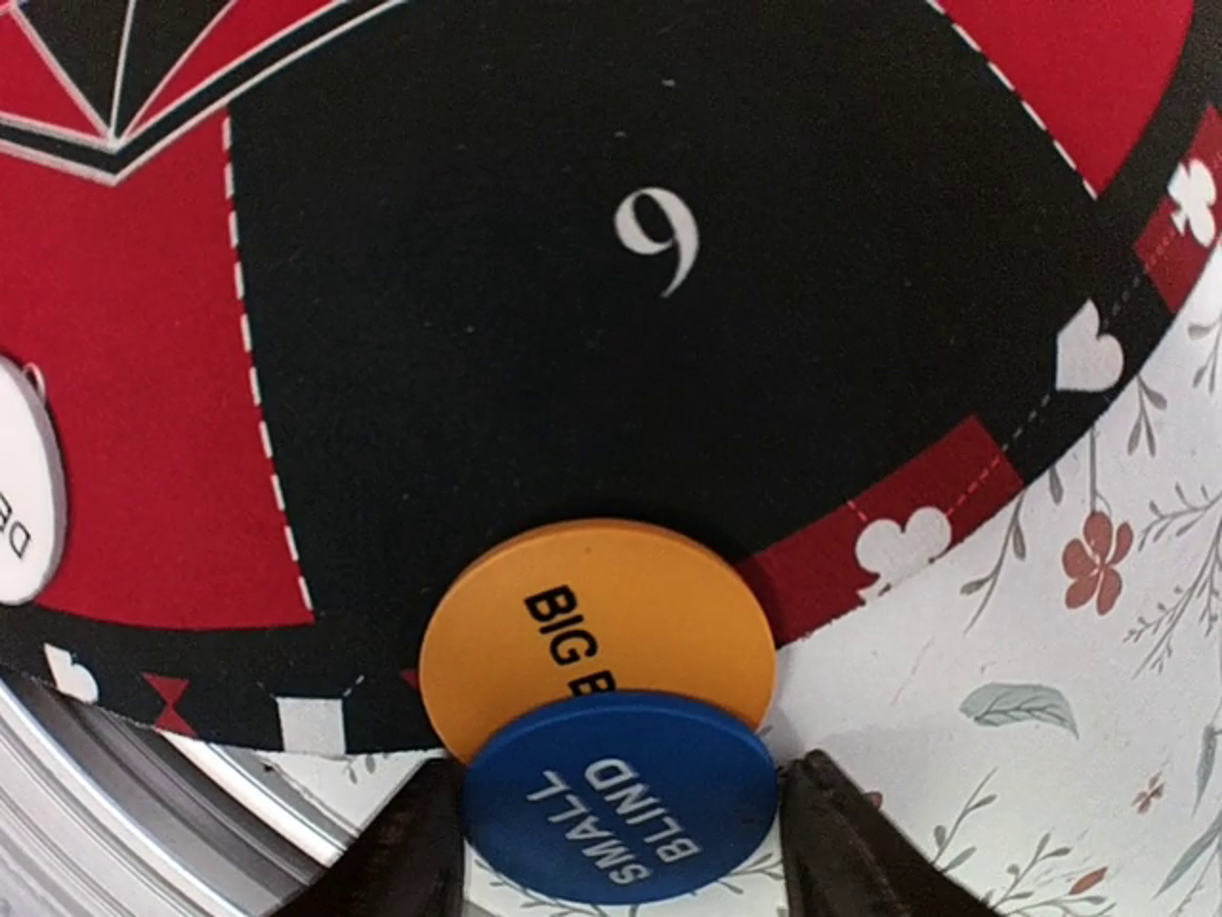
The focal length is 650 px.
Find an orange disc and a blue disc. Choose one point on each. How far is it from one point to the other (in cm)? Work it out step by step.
Orange disc: at (592, 606), depth ~ 8.0 cm
Blue disc: at (625, 797), depth ~ 8.5 cm
Gap in the image plane ~ 3.0 cm
Depth gap = 8.5 - 8.0 = 0.5 cm
Total distance = sqrt(gap in the image plane**2 + depth gap**2) = sqrt(3.0**2 + 0.5**2) = 3.0 cm
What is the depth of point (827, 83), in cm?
7.4
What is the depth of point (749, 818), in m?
0.087
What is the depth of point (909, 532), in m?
0.084
